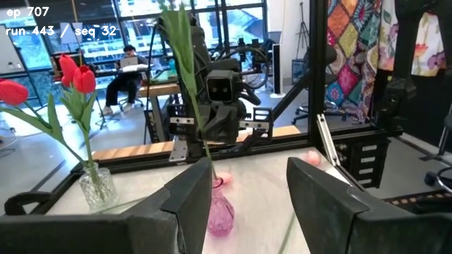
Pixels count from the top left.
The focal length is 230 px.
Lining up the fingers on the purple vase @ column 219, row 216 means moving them 2.6cm to the left and 22.9cm down.
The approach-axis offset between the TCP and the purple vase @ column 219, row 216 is 23.3cm.
